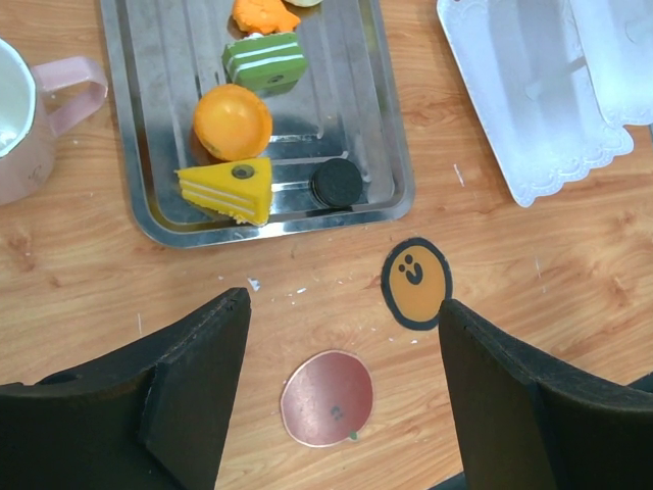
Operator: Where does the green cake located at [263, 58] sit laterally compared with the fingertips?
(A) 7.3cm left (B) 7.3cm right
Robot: A
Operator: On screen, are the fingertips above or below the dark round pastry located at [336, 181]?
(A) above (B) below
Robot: B
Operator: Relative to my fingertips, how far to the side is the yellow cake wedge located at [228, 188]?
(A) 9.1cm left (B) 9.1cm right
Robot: A
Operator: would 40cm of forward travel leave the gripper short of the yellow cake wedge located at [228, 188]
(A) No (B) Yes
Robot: A
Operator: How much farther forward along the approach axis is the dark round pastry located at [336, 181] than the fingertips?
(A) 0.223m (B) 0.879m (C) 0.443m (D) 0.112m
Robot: A
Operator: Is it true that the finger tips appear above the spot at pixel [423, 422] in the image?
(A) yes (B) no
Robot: A
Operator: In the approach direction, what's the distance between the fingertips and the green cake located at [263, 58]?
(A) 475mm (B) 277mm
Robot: B
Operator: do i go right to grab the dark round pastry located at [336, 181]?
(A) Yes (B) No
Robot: B
